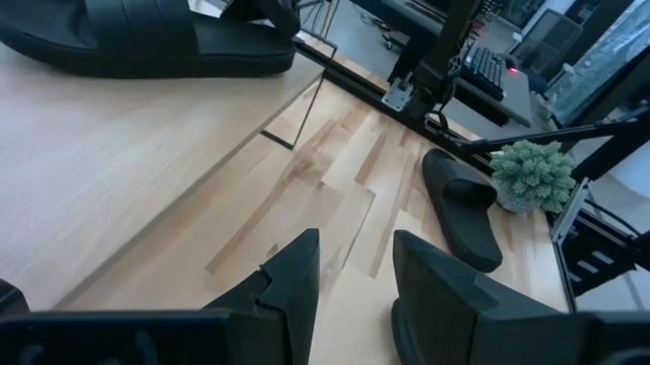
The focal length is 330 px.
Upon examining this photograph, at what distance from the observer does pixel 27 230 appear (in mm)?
150

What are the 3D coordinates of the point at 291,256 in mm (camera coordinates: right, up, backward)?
(-9, -17, -82)

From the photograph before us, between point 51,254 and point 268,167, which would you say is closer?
point 51,254

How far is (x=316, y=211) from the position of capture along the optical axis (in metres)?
0.41

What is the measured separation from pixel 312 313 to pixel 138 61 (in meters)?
0.22

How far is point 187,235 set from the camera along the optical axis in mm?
327

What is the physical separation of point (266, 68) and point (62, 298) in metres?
0.21

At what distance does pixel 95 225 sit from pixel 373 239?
30.6 cm

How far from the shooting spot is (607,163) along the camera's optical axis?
0.70 metres

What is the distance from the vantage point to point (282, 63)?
28.7 cm

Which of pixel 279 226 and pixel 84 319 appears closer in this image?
pixel 84 319

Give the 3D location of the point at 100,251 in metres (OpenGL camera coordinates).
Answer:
(-0.110, -0.031, -0.158)

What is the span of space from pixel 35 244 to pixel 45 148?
0.06 m

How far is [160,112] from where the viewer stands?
0.727 ft

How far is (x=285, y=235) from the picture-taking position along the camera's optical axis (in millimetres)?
369

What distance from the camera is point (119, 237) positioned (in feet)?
0.54

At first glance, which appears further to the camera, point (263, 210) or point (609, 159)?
point (609, 159)
